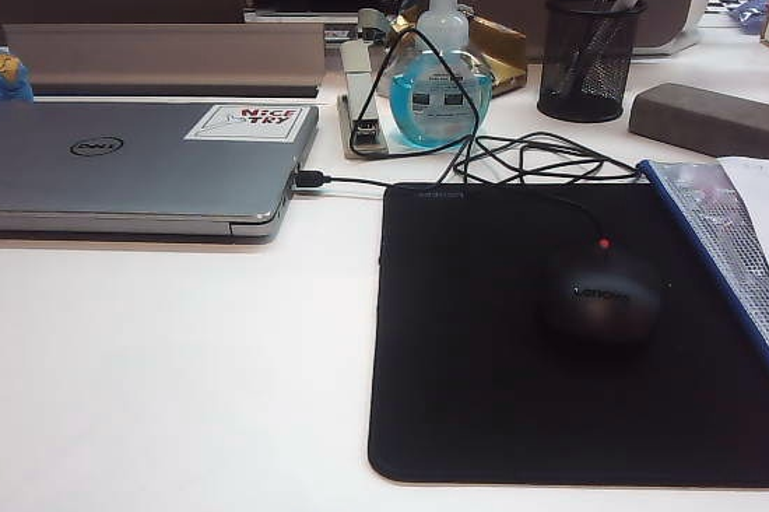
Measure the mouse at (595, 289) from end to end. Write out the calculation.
Actual size ≈ 5.8 cm
Edges: (546, 277), (660, 305)
Size in the image = √((660 − 546)² + (305 − 277)²) = 117 px
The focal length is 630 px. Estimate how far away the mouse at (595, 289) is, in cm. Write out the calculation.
Distance = focal length × actual size / size in the image = 630 × 5.8 / 117 = 31.2 cm
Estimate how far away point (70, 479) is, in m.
0.267
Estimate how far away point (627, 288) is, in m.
0.326
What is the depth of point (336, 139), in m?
0.589
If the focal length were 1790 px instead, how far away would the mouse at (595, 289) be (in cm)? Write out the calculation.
Distance = focal length × actual size / size in the image = 1790 × 5.8 / 117 = 88.7 cm
